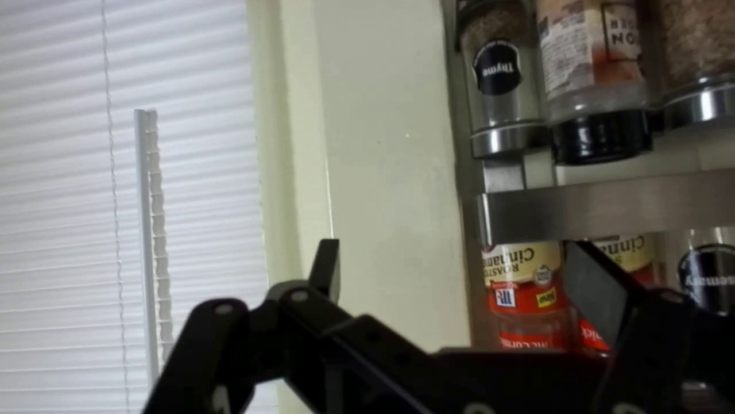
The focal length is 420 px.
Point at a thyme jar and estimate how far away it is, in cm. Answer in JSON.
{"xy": [499, 75], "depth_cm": 22.5}
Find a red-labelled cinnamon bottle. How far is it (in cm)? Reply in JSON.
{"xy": [526, 292], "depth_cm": 22.3}
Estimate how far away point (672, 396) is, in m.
0.074
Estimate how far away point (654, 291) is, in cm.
11.9
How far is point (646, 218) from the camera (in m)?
0.181
